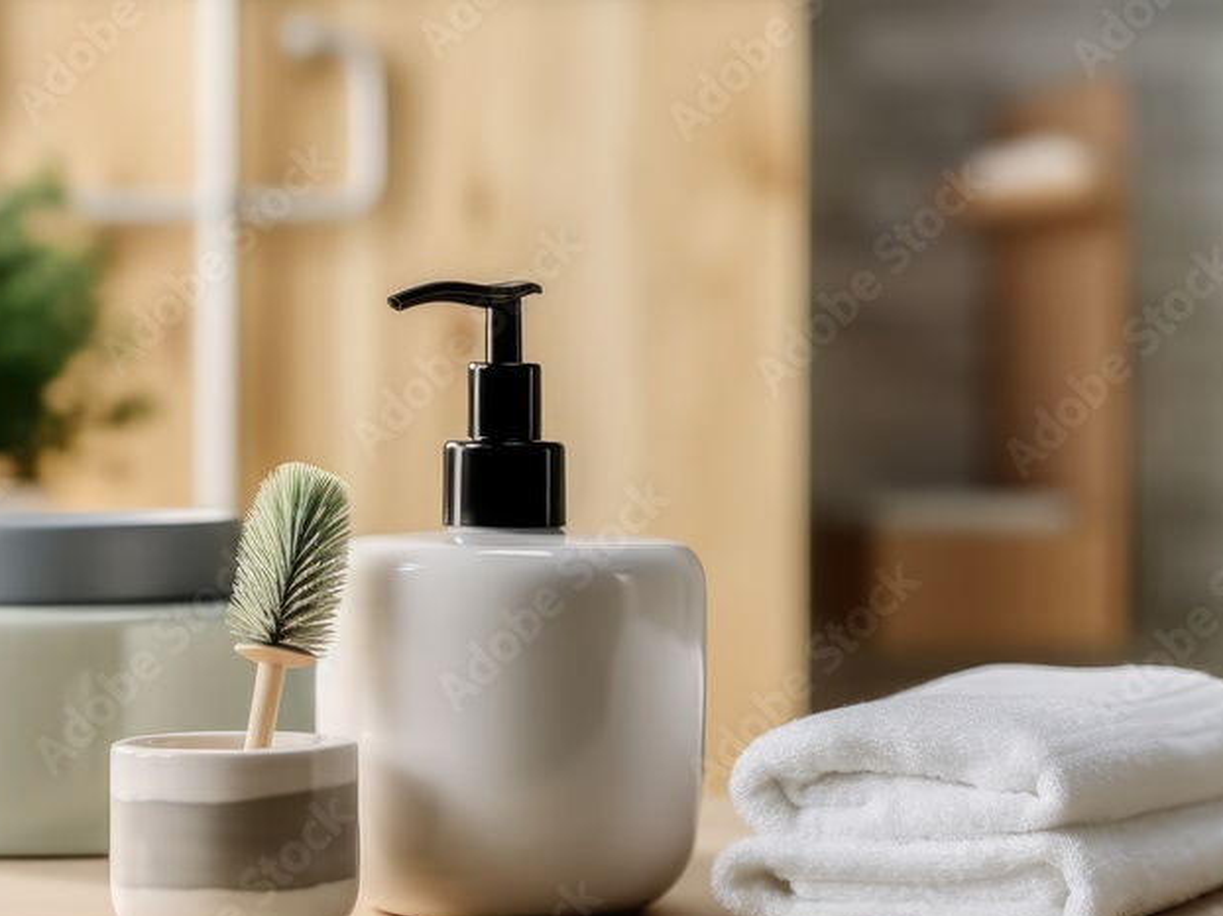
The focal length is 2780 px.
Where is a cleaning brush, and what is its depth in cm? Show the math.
Position in the image: (288, 582)
Endpoints: (258, 747), (309, 464)
Apparent size = sqrt((309 - 258)**2 + (747 - 464)**2) = 288 px
Actual size ~ 7.7 cm
Depth = focal length * actual size / apparent size = 2780 * 7.7 / 288 = 74.3 cm
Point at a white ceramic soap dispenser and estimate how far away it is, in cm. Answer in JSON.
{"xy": [520, 679], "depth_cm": 74.5}
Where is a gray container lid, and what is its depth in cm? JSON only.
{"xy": [63, 557], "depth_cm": 89.0}
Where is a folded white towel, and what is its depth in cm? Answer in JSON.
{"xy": [1001, 875], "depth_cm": 74.1}
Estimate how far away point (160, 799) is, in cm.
71.9
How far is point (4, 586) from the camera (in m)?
0.888
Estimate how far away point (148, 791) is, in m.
0.721
